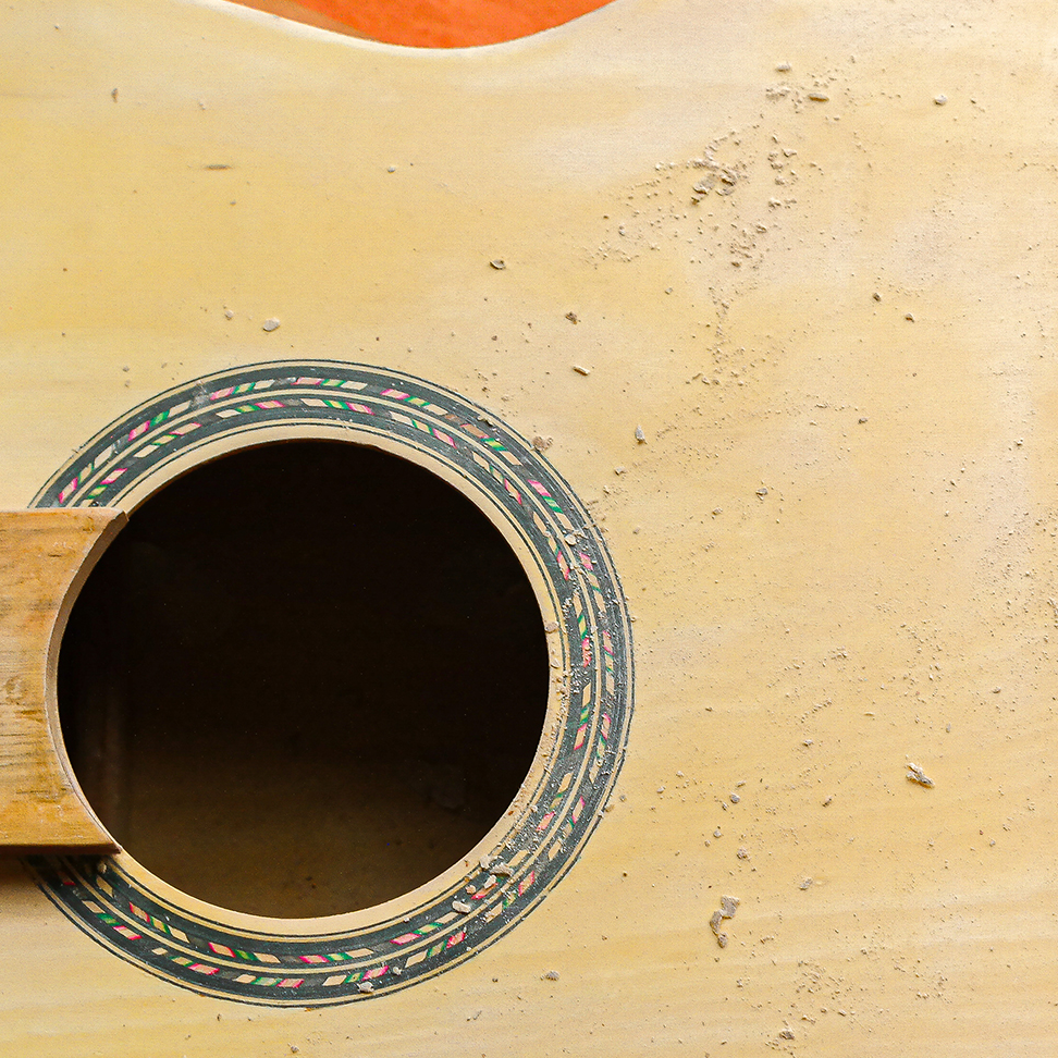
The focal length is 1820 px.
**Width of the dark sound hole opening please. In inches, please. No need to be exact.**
4

